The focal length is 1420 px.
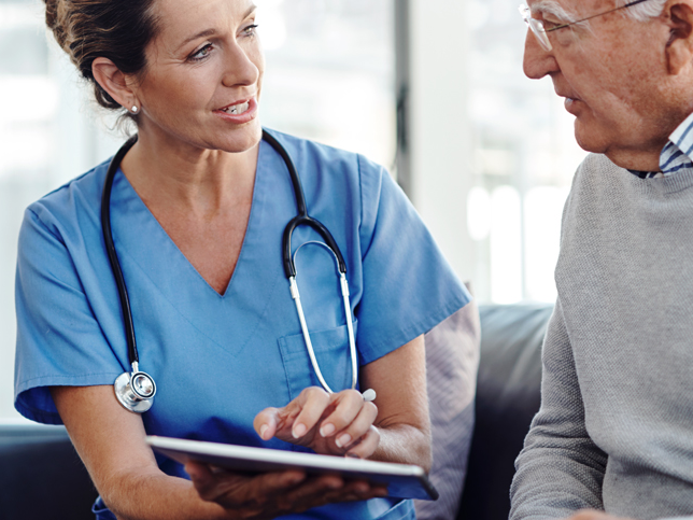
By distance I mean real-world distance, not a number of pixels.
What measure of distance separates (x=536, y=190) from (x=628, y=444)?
195 centimetres

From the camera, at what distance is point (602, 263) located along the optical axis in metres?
1.36

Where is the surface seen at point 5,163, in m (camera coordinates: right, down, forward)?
(-1.20, -0.34, 5.05)

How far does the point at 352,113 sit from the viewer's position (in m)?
3.85

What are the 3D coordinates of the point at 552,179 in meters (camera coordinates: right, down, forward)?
(0.46, -0.18, 3.19)

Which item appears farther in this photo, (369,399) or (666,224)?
(369,399)

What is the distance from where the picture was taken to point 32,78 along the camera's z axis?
5065 millimetres

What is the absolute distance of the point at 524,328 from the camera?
2.09 metres

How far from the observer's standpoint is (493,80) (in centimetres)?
325

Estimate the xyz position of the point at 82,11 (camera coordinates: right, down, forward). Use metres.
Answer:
(-0.32, -0.30, 1.73)

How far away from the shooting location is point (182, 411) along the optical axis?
1617mm

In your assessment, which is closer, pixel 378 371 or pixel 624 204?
pixel 624 204

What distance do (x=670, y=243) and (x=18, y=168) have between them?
4042 mm

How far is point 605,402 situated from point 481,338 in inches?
31.5

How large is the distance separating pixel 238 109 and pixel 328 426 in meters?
0.42

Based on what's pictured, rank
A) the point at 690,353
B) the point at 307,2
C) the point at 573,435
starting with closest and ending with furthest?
the point at 690,353, the point at 573,435, the point at 307,2

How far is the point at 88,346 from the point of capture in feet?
5.29

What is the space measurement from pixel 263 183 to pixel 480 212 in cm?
156

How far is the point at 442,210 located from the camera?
313 cm

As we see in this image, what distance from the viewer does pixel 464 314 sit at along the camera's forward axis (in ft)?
6.55

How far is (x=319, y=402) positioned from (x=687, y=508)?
15.2 inches

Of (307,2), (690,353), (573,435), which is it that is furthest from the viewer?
(307,2)

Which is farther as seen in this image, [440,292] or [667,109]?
[440,292]
